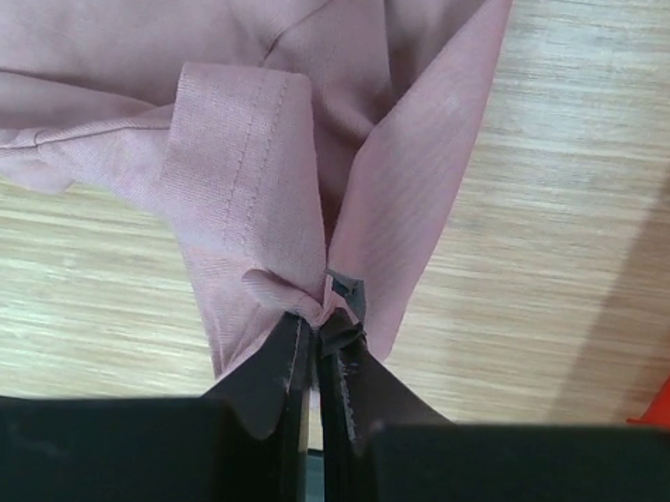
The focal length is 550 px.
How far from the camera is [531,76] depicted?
17.3cm

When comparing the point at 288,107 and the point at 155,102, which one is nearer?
the point at 288,107

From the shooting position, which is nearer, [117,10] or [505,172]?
[117,10]

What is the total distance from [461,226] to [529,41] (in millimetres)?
68

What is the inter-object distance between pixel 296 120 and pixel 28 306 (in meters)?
0.19

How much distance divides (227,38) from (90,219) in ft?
0.34

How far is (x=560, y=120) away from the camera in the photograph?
18.0cm

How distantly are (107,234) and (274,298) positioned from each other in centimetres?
11.9

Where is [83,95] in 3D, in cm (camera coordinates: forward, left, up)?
(18.5, 8.5, 5.3)

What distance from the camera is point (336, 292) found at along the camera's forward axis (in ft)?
0.49

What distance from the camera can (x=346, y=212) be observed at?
0.600 feet

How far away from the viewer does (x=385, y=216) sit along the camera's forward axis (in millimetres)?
184

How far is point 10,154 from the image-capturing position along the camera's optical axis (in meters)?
0.20

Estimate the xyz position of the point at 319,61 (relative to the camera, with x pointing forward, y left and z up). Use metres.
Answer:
(0.165, 0.005, 0.057)

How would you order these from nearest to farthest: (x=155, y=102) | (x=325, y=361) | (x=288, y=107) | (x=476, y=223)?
1. (x=325, y=361)
2. (x=288, y=107)
3. (x=155, y=102)
4. (x=476, y=223)

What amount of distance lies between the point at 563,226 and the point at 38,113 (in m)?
0.19

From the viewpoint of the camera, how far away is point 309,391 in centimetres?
9.4

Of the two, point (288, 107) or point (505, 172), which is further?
point (505, 172)

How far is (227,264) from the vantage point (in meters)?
0.17

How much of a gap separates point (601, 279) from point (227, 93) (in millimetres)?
154

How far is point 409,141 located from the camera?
0.17 meters

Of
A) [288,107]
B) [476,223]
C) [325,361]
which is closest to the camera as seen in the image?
[325,361]

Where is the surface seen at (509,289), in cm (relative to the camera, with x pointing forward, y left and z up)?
(22.1, -7.0, -1.5)
